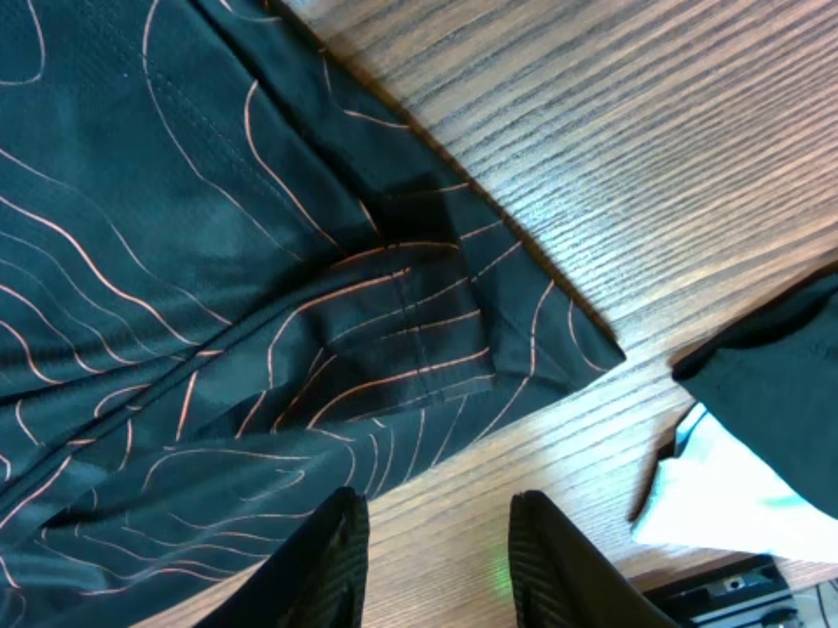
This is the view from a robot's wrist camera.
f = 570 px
Tell me which way, left or right, the TCP should go for the fabric at pixel (226, 314). Format: JSON
Answer: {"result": "left"}
Do you know how far the fingertips are from the cloth at pixel (714, 482) (meters)? Format: JSON
Answer: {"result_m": 0.191}
Along the direction of approach, how far does the fabric at pixel (226, 314) lie ahead of the tips (meters)? Format: JSON
Answer: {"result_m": 0.078}
